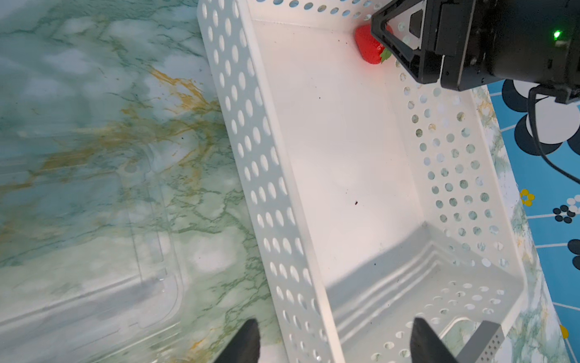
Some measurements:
The 3D distance between pixel (515, 346) and pixel (536, 58) comes to 387 mm.
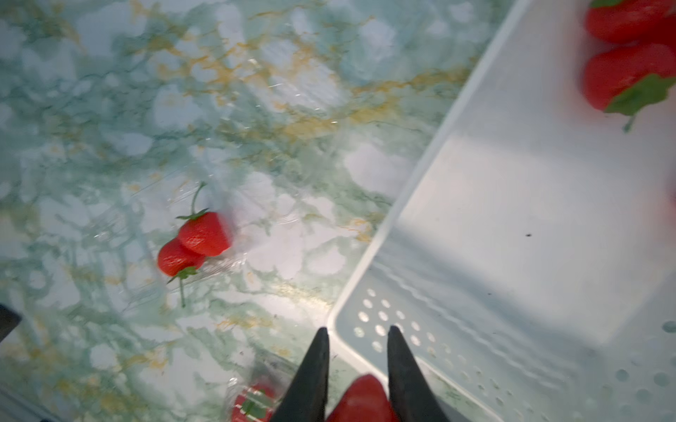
The 3D distance between pixel (493, 185) and pixel (121, 188) comes to 376 mm.
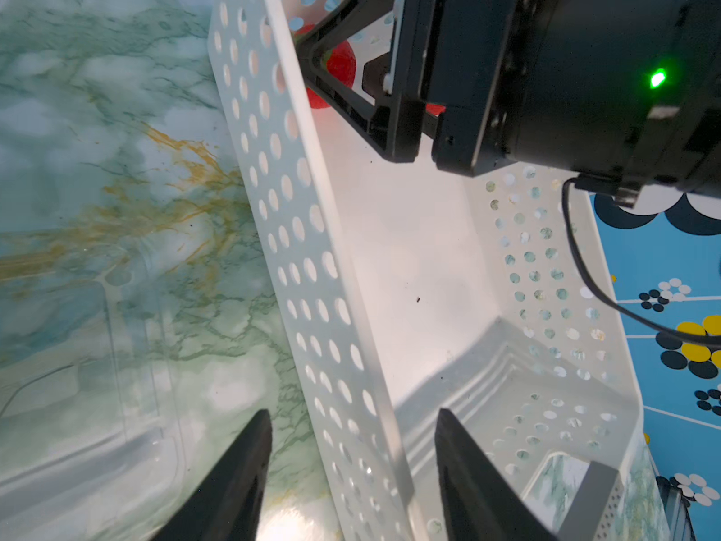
The 3D distance between pixel (473, 131) and pixel (107, 515) comes to 178 mm.
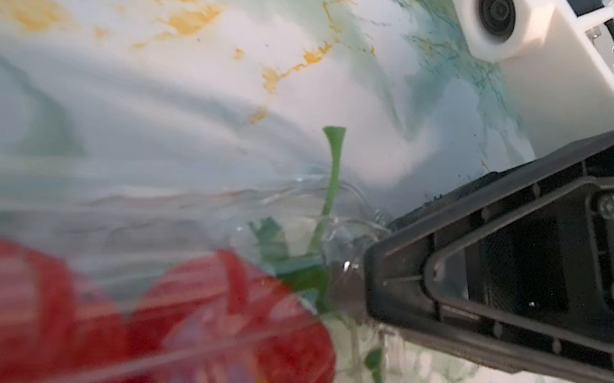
The 3D distance between pixel (287, 153) and pixel (205, 11) comes to 41 mm.
